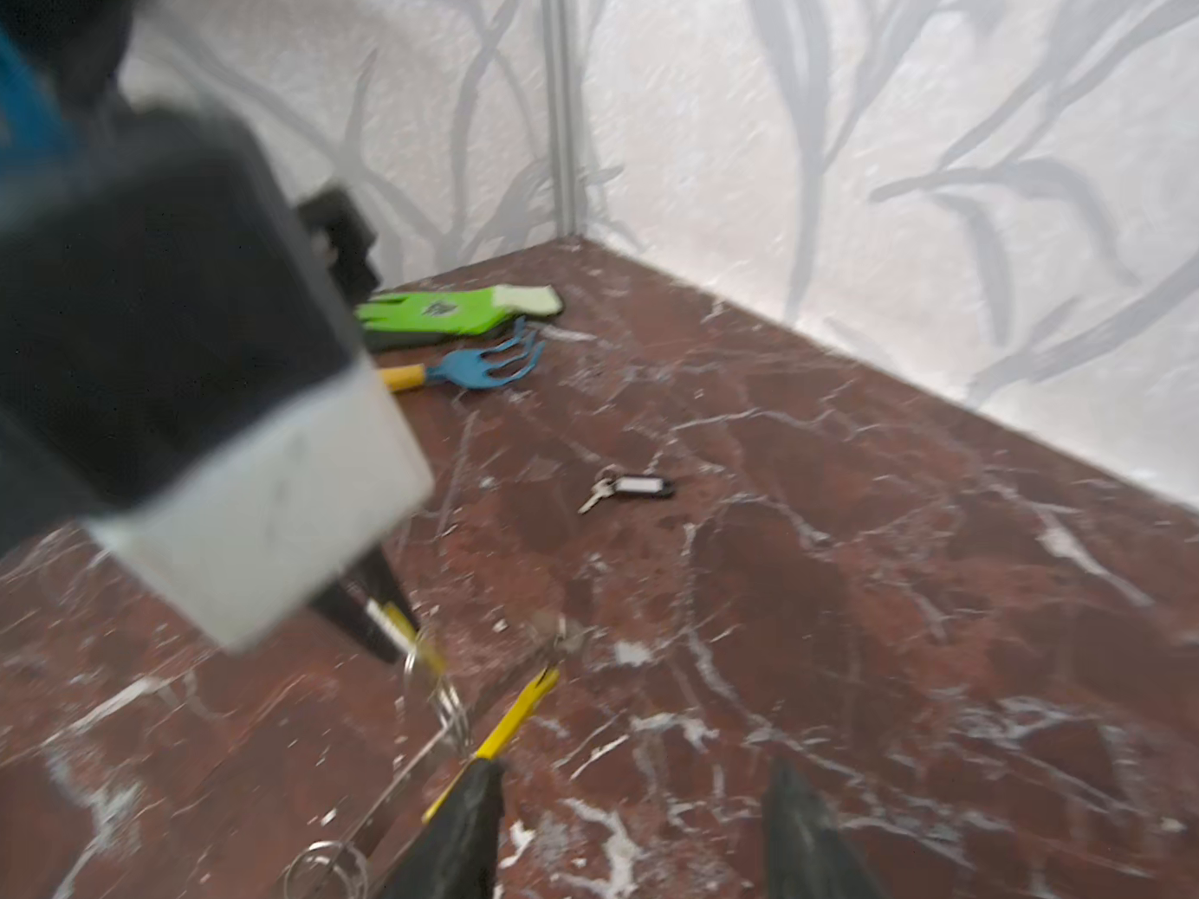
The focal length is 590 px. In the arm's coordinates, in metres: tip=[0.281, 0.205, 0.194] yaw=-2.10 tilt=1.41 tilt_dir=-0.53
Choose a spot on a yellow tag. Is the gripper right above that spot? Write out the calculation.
Yellow tag: pixel (519, 717)
Going straight down, the gripper lands: below the image
Offset right in the image ≈ -0.048 m
Offset up in the image ≈ 0.116 m
Image right, in the arm's axes = (cos(yaw), sin(yaw)) = (cos(-2.10), sin(-2.10)) = (-0.505, -0.863)
Image up, in the arm's axes = (-sin(yaw), cos(yaw)) = (0.863, -0.505)
Move = offset right × image right + offset up × image up = -0.048 × (-0.505, -0.863) + 0.116 × (0.863, -0.505) = (0.124, -0.017) m
New position = tip + move = (0.281, 0.205) + (0.124, -0.017) = (0.405, 0.188) m
Distance to move = √(0.124² + (-0.017)²) = 0.125 m
Lined up (within 0.02 m)? 0.125 ≥ 0.02, so no
